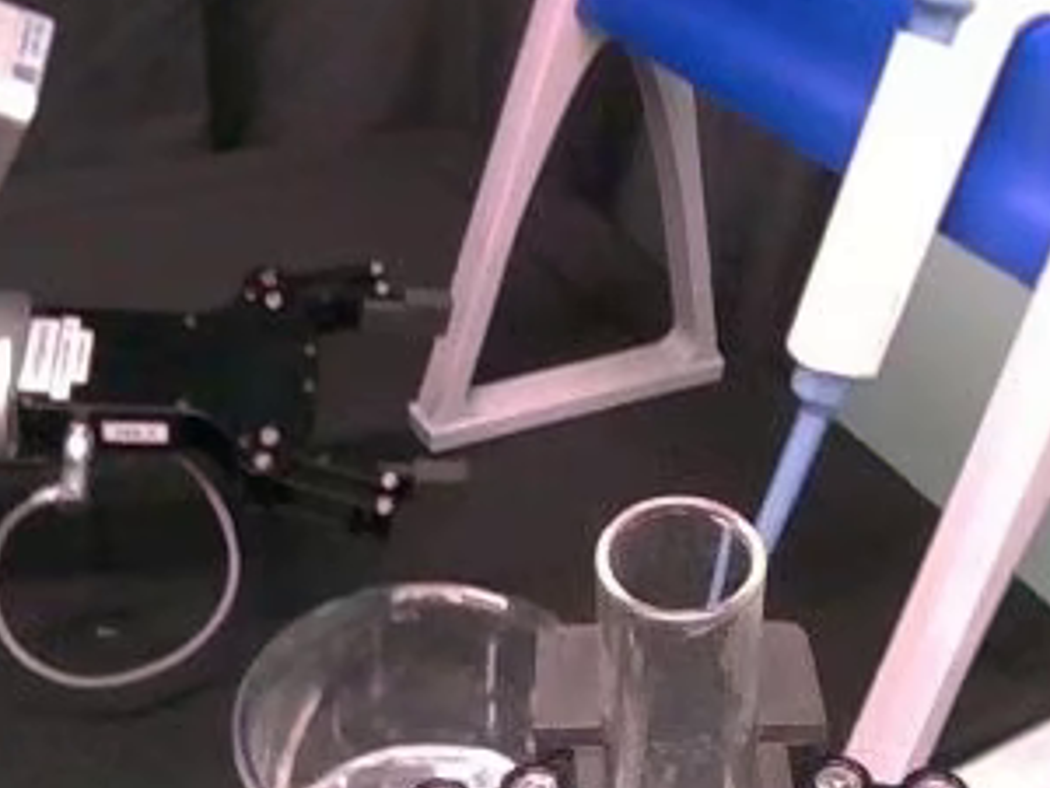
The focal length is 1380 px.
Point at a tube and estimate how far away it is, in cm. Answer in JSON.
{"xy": [684, 646], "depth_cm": 13.0}
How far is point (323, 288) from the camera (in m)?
0.518
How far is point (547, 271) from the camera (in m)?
0.804
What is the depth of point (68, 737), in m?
0.471
